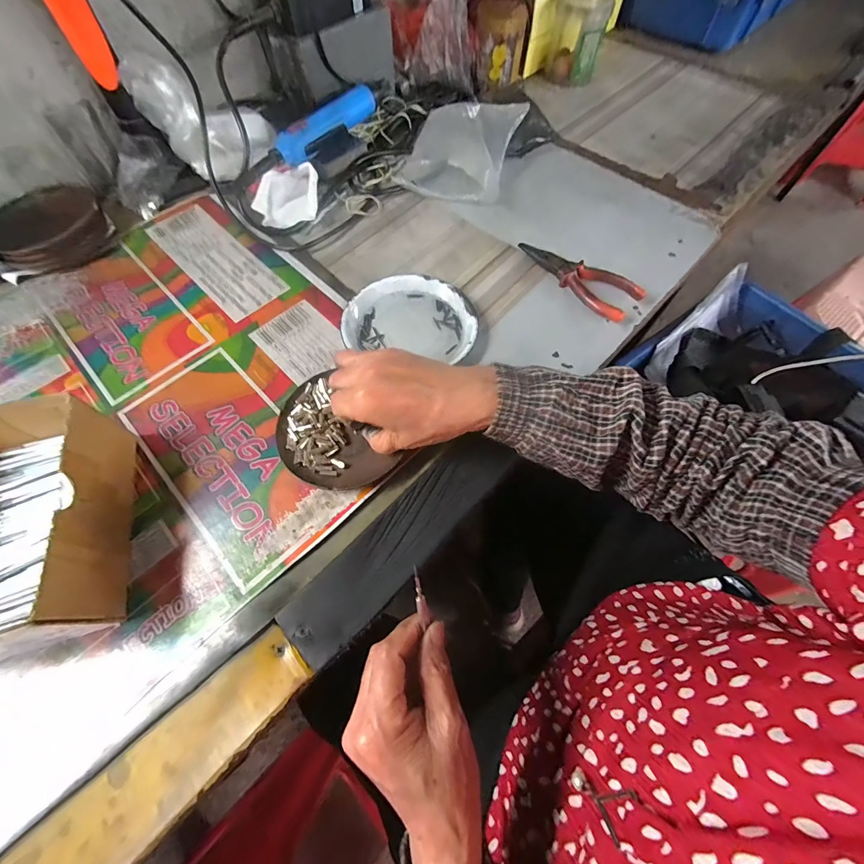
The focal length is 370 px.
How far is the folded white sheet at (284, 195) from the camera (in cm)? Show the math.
Edges: (250, 204), (318, 204)
True span parallel to the image plane ≈ 8.3 cm
Span in pixels = 318 - 250 = 68 px
Depth = focal length × true span / span in pixels = 370 × 8.3 / 68 = 45.2 cm
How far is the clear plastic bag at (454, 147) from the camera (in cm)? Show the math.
Edges: (394, 180), (528, 103)
True span parallel to the image plane ≈ 20.5 cm
Span in pixels = √((528 - 394)² + (180 - 103)²) = 155 px
Depth = focal length × true span / span in pixels = 370 × 20.5 / 155 = 48.9 cm
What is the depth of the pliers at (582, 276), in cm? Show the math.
Edges: (518, 244), (646, 295)
True span parallel to the image plane ≈ 15.3 cm
Span in pixels = √((646 - 518)² + (295 - 244)²) = 138 px
Depth = focal length × true span / span in pixels = 370 × 15.3 / 138 = 41.0 cm
